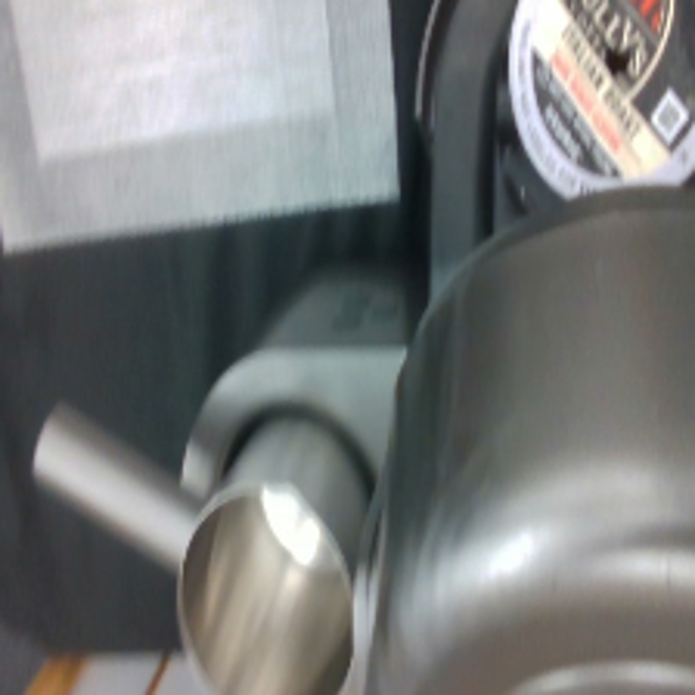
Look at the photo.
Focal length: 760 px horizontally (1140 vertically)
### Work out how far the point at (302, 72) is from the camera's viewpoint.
It's 50.1 cm away.

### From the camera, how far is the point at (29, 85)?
Roughly 55.1 cm from the viewpoint.

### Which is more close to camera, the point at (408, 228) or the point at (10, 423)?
The point at (408, 228) is nearer the lens.

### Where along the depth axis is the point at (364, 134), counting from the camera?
49.9 cm from the camera.

